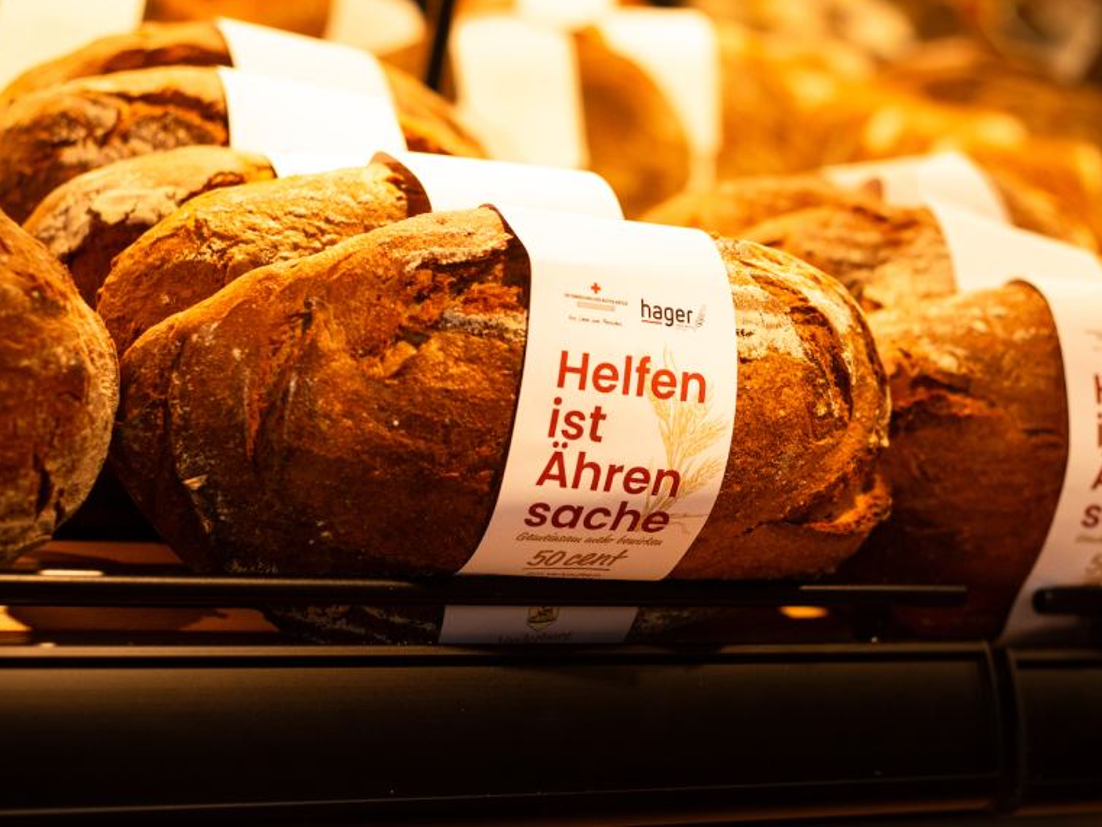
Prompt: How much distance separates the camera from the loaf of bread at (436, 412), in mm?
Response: About 604 millimeters.

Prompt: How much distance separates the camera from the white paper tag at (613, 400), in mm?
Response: About 611 millimeters.

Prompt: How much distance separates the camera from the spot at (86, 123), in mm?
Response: About 738 millimeters.

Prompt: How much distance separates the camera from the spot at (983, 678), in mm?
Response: About 688 millimeters.

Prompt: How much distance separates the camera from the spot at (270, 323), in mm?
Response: About 614 millimeters.

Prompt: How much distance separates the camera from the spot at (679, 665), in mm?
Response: About 645 millimeters.

